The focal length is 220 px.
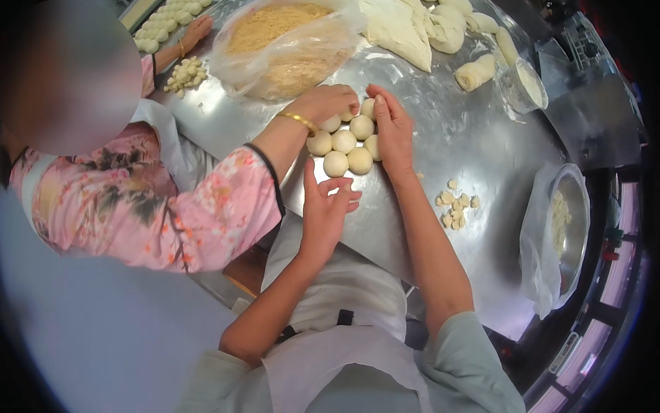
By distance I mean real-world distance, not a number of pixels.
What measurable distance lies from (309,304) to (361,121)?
0.372 meters

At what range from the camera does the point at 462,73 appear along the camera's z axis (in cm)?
37.0

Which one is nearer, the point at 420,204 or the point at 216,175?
the point at 216,175

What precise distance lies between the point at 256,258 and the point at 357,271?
0.873 ft

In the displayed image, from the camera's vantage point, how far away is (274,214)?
0.810 ft

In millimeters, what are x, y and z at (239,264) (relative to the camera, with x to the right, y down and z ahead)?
(-246, 160, 540)

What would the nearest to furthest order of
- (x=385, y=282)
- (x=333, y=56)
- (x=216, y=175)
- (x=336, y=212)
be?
1. (x=216, y=175)
2. (x=336, y=212)
3. (x=333, y=56)
4. (x=385, y=282)

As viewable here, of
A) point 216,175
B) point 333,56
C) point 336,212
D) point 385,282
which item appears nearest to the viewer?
point 216,175

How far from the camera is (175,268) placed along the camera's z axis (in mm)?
162

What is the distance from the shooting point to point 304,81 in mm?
366

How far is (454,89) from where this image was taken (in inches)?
15.69

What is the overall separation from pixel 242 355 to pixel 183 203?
272 millimetres

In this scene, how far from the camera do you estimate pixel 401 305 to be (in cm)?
50.2

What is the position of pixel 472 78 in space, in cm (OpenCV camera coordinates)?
(33.6, -29.3, 35.9)

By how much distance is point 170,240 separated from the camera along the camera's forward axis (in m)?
0.150

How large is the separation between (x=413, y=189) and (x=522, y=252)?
1.173 feet

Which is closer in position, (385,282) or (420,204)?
(420,204)

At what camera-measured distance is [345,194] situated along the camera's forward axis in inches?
12.59

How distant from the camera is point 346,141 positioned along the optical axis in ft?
1.181

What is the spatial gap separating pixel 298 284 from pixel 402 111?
316mm

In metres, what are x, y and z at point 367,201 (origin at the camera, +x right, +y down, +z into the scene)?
(0.069, -0.010, 0.399)

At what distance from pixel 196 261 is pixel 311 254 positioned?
0.166 meters
